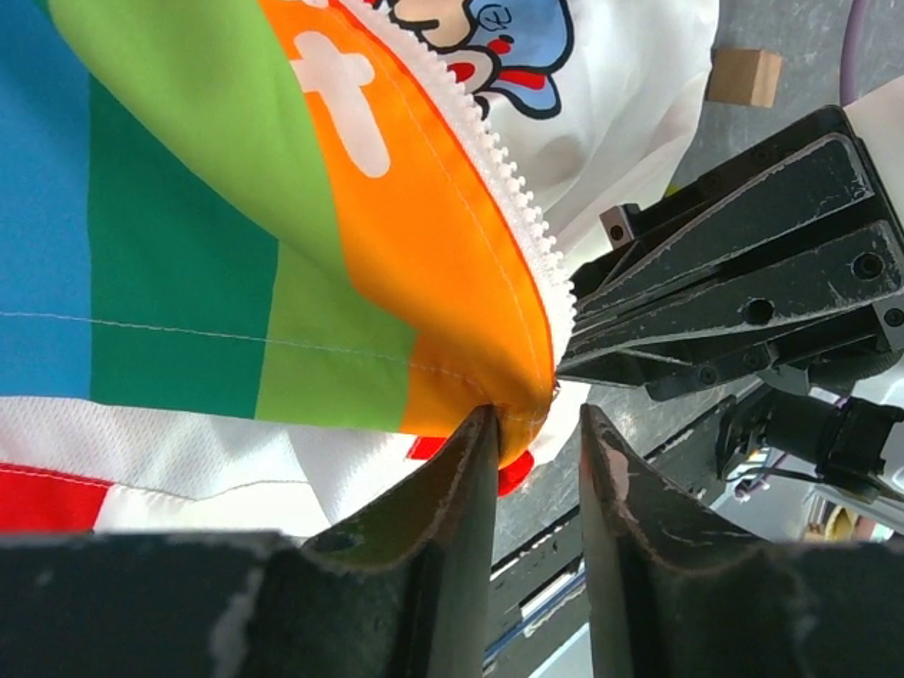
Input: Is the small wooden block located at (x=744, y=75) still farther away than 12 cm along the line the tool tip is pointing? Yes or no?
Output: Yes
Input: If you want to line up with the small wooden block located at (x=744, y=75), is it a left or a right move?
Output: right
